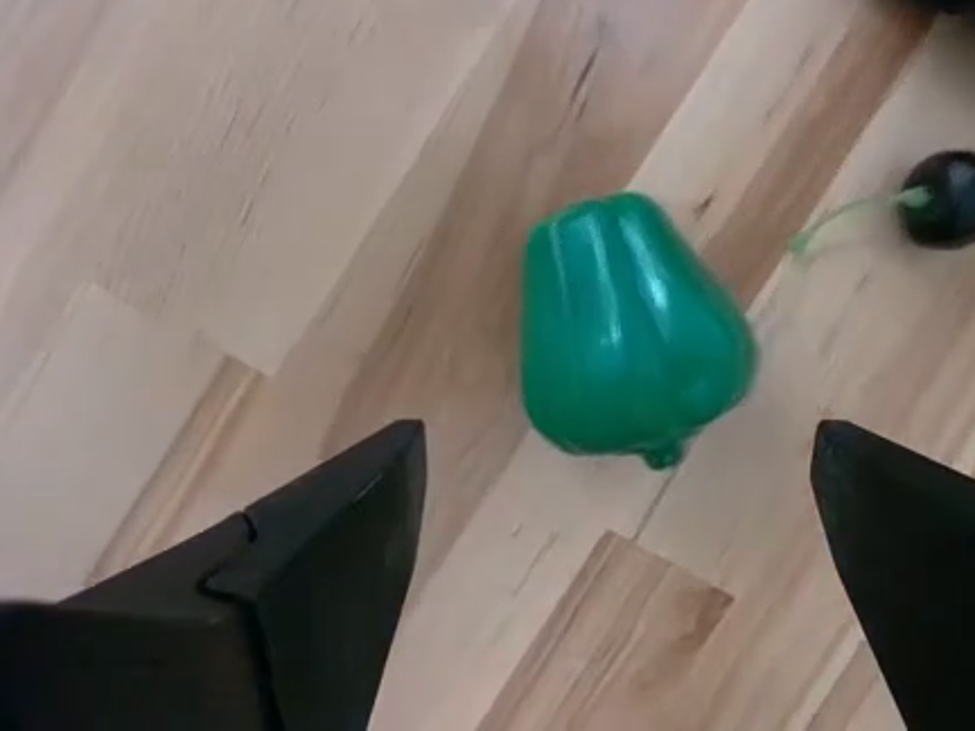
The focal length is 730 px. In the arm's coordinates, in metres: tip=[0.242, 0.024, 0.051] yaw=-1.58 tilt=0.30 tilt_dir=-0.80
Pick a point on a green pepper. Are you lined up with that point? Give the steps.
Green pepper: at (630, 335)
Going straight down, the gripper lands at: (583, 403)
Gap right in the picture ≈ 0.008 m
Gap up in the picture ≈ 0.014 m
Picture right, in the arm's axes = (cos(yaw), sin(yaw)) = (cos(-1.58), sin(-1.58)) = (-0.009, -1.000)
Picture up, in the arm's axes = (-sin(yaw), cos(yaw)) = (1.000, -0.009)
Move = gap right * picture right + gap up * picture up = 0.008 * (-0.009, -1.000) + 0.014 * (1.000, -0.009) = (0.014, -0.008) m
Goal = tip + move = (0.242, 0.024) + (0.014, -0.008) = (0.256, 0.016) m
Length of the move = sqrt(0.014^2 + (-0.008)^2) = 0.016 m
Lined up (within 0.02 m)? 0.016 < 0.02, so yes
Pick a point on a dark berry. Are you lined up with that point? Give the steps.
Dark berry: at (951, 195)
Going straight down, the gripper lands at: (583, 403)
Gap right in the picture ≈ 0.095 m
Gap up in the picture ≈ 0.042 m
Picture right, in the arm's axes = (cos(yaw), sin(yaw)) = (cos(-1.58), sin(-1.58)) = (-0.009, -1.000)
Picture up, in the arm's axes = (-sin(yaw), cos(yaw)) = (1.000, -0.009)
Move = gap right * picture right + gap up * picture up = 0.095 * (-0.009, -1.000) + 0.042 * (1.000, -0.009) = (0.041, -0.095) m
Goal = tip + move = (0.242, 0.024) + (0.041, -0.095) = (0.283, -0.071) m
Length of the move = sqrt(0.041^2 + (-0.095)^2) = 0.103 m
Lined up (within 0.02 m)? 0.103 >= 0.02, so no
